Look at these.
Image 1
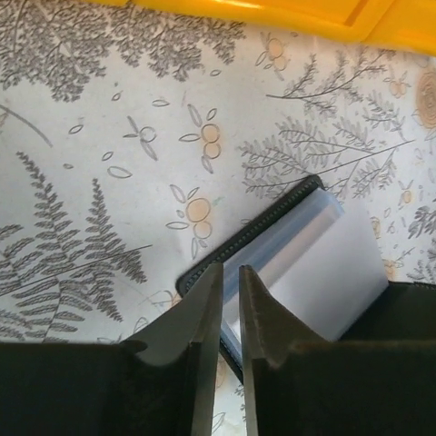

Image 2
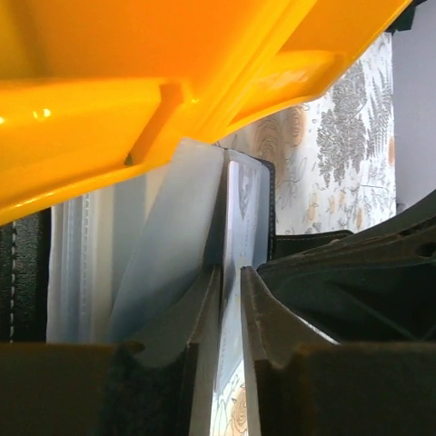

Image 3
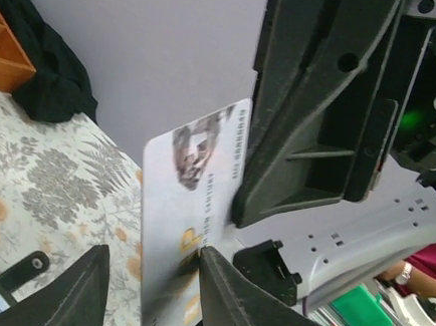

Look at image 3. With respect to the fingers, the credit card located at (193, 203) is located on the right.
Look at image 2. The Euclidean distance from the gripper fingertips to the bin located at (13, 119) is 10.5 cm.
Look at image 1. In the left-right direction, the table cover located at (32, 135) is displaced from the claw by 7.4 cm left.
